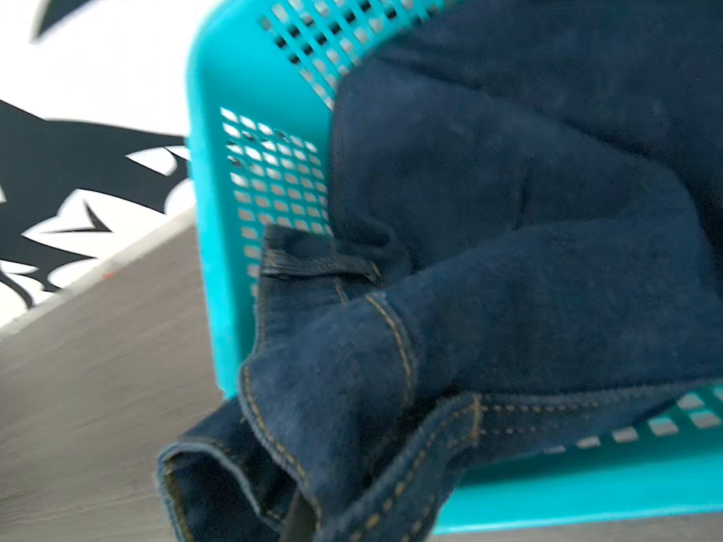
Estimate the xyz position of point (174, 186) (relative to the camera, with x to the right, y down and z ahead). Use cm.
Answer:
(-17.9, -7.5, 37.0)

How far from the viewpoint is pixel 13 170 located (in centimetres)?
30.9

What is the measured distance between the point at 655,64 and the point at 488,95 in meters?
0.07

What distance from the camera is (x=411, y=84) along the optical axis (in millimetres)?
227

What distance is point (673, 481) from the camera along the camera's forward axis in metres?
0.11

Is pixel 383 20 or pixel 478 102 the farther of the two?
pixel 383 20

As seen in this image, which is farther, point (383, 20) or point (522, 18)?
point (383, 20)

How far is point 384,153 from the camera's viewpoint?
0.23 meters

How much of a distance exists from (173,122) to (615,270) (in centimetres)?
30.4

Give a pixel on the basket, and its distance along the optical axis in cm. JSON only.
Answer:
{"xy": [227, 109], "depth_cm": 23.8}

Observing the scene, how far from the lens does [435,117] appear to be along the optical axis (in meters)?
0.22

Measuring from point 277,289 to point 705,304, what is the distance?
16.9 centimetres

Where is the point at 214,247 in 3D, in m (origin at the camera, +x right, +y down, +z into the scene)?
(-0.077, -0.011, 0.203)

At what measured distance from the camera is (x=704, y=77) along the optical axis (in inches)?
6.69

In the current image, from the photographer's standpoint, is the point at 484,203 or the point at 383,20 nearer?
the point at 484,203

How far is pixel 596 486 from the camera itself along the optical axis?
12.1 cm

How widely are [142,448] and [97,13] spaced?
34.5 cm

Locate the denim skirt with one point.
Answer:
[534, 274]

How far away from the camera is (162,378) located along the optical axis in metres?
0.38
